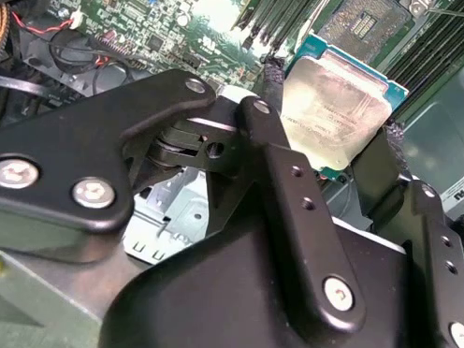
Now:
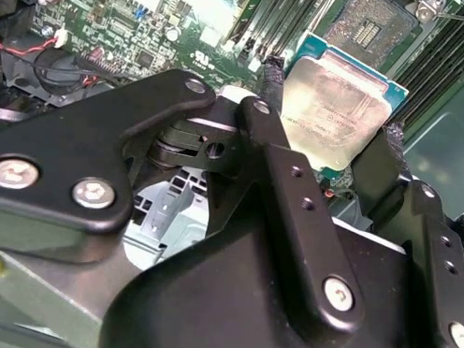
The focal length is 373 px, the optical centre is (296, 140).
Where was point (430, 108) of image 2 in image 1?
[420, 98]
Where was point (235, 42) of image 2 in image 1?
[241, 29]
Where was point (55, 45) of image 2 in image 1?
[71, 26]
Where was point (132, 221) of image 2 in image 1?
[138, 194]
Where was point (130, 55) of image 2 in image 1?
[141, 39]
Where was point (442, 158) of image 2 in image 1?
[429, 143]
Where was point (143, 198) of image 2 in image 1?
hidden
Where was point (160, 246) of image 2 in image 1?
[164, 219]
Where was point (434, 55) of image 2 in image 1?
[425, 47]
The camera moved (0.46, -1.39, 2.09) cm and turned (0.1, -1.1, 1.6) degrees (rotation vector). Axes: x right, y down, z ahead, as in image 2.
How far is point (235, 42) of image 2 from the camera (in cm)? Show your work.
Same point in image 1: (241, 29)
Lens distortion: small
With the camera's turn undone = (241, 29) rotated by (-0.1, 1.1, -1.6) degrees = (245, 31)
Parallax in y = 31 - 42 = -11 px
Pixels from centre = 31 - 140 = -109 px
Depth = (focal length * move down - pixels from centre * move ahead) / parallax = (373 * (-1.39) - (-109) * 2.09) / (-11) = (-518.47 - (-227.81)) / (-11) = -290.66 / (-11) = 26.4 cm
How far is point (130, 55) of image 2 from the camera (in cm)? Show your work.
Same point in image 1: (141, 39)
Lens distortion: small
With the camera's turn undone = (141, 39) rotated by (-0.1, 1.1, -1.6) degrees = (147, 45)
Parallax in x = 147 - 130 = 17 px
Pixels from centre = 147 - 296 = -149 px
Depth = (focal length * move right - pixels from centre * move ahead) / parallax = (373 * 0.46 - (-149) * 2.09) / 17 = (171.58 - (-311.41)) / 17 = 482.99 / 17 = 28.4 cm
